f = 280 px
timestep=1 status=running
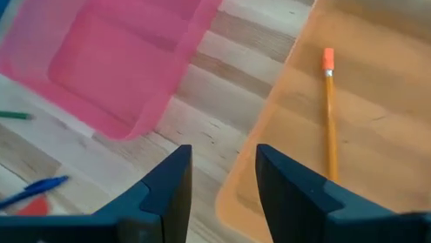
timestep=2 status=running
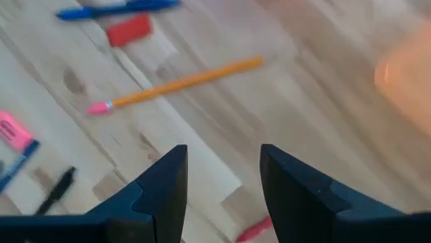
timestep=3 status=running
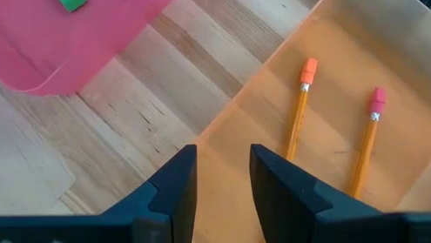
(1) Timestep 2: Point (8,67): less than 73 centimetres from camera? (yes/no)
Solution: yes
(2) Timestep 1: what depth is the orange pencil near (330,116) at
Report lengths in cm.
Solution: 29.5 centimetres
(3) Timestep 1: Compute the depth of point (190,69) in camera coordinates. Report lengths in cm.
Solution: 32.7 centimetres
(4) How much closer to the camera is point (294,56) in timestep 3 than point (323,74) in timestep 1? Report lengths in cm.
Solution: 4.3 centimetres
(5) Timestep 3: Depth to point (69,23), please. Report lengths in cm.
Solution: 24.2 centimetres
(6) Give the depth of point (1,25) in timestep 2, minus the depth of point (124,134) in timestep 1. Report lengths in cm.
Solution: 4.1 centimetres
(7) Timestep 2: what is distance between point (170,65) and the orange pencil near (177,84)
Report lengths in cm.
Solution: 2.1 centimetres
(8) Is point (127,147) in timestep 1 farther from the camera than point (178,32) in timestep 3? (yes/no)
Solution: yes
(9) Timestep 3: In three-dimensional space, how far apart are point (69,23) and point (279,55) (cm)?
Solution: 19.4 centimetres
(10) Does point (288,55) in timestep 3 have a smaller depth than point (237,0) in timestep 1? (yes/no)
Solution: yes
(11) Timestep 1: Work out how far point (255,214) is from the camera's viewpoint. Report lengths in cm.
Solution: 30.1 centimetres
